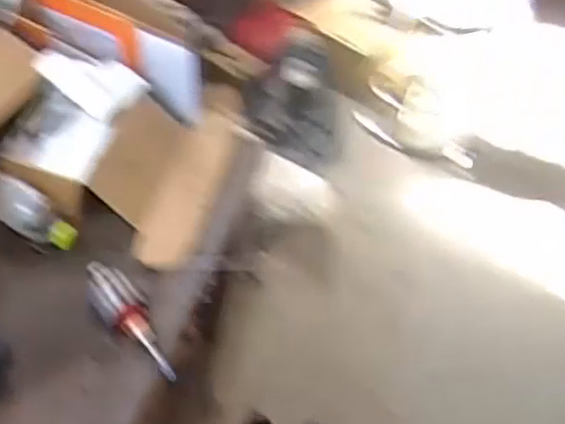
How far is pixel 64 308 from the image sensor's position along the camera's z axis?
0.897 meters

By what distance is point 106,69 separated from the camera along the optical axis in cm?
111.4

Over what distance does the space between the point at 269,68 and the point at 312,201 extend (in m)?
0.743

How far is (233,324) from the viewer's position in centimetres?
207.0

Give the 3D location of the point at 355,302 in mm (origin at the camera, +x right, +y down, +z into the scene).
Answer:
(182, 244, 1986)

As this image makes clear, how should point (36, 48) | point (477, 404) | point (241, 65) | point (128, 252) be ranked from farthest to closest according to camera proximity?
point (241, 65) > point (477, 404) > point (36, 48) > point (128, 252)

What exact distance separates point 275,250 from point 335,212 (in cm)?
19.6

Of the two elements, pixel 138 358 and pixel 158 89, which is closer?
pixel 138 358

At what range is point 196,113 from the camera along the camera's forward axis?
45.20 inches

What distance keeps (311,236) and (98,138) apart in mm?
1063

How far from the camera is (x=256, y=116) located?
2455 millimetres

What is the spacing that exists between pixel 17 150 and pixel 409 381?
127.3 centimetres

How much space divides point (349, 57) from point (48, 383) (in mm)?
1969

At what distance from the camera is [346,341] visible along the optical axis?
1988 millimetres

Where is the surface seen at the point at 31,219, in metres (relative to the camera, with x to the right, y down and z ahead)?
(-0.350, 0.010, 0.929)

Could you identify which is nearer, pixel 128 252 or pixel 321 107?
pixel 128 252

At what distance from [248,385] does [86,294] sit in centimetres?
122.5

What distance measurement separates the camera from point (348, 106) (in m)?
2.675

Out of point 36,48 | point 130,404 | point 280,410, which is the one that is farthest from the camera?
point 280,410

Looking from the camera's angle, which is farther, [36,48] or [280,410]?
[280,410]

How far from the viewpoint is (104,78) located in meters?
1.102

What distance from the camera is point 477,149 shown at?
2.606 metres

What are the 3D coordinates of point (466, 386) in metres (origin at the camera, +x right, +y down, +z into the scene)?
(0.421, 0.418, 1.823)
